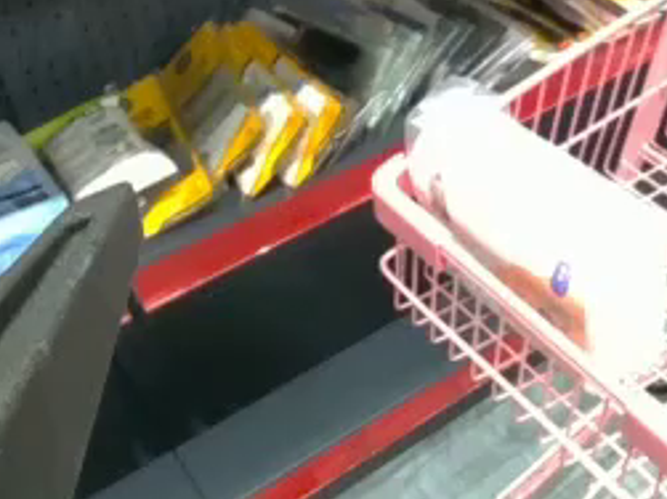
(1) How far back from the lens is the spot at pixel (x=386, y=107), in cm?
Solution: 90.7
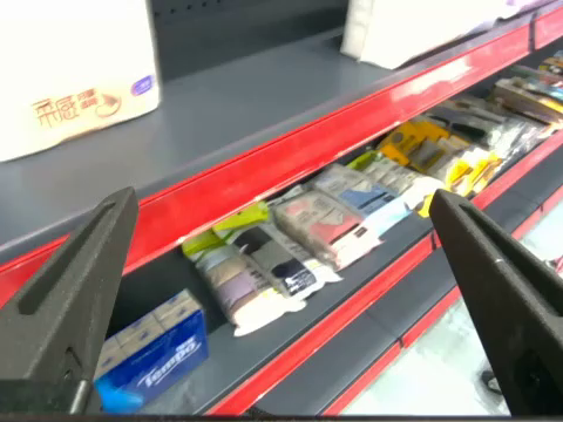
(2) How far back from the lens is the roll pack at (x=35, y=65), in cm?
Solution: 24.7
